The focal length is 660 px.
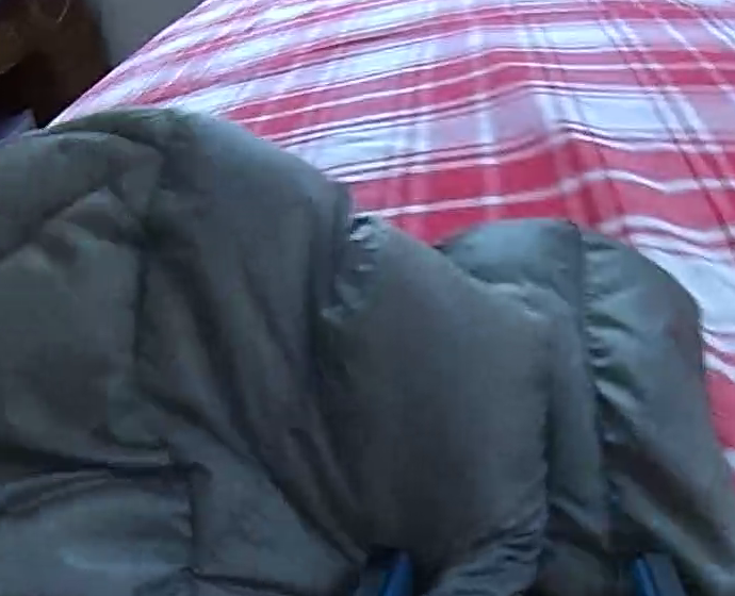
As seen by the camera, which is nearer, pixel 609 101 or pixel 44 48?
pixel 609 101

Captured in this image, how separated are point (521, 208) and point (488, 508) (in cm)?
21.1

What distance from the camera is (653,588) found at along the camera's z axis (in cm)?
8.7

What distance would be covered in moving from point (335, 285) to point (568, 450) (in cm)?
5.2

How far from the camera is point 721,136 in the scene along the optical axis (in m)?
0.306

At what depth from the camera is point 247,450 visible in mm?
114

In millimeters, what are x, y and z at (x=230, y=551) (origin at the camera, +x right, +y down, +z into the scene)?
(-26, 44, 110)

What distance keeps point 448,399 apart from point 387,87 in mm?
380

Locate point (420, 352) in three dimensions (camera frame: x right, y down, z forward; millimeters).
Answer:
(9, 10, 117)

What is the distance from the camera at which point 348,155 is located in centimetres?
38.1

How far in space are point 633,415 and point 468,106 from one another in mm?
316

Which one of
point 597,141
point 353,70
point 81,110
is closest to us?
point 597,141

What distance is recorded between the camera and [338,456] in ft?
0.366

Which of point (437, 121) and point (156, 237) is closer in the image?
point (156, 237)

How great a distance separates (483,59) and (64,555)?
17.28 inches

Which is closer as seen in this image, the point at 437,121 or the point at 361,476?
the point at 361,476

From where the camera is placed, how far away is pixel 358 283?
0.386 feet

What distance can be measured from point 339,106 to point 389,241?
35.0 cm

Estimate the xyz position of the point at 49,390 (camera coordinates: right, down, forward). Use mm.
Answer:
(-62, 15, 115)

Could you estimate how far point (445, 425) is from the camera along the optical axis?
11.1 cm

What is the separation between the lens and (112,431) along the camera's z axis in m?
0.116

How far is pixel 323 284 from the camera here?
11.9 cm

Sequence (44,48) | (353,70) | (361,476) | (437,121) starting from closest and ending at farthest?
(361,476) < (437,121) < (353,70) < (44,48)
